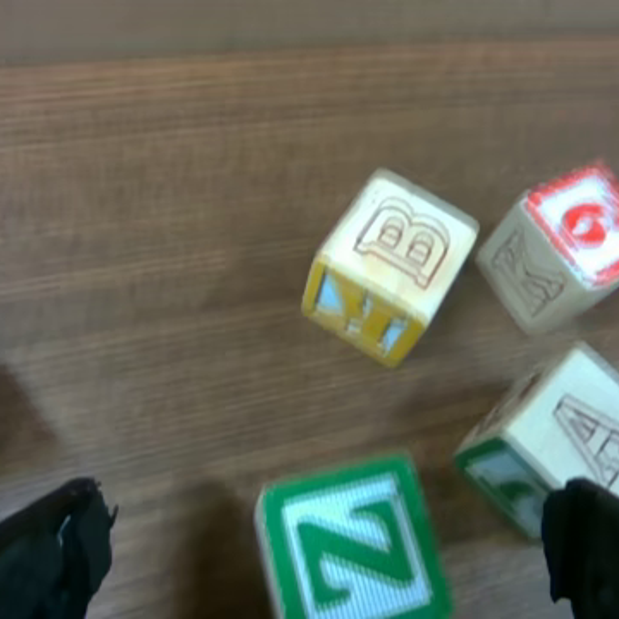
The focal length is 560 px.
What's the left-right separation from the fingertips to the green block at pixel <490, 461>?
Roughly 1.4 inches to the right for the green block at pixel <490, 461>.
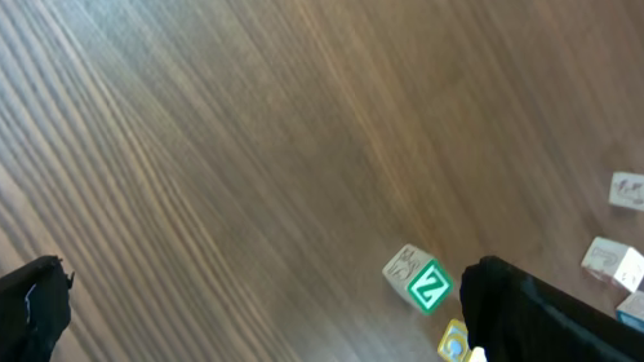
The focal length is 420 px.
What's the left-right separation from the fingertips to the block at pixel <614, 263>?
Roughly 11.2 inches to the right for the block at pixel <614, 263>.
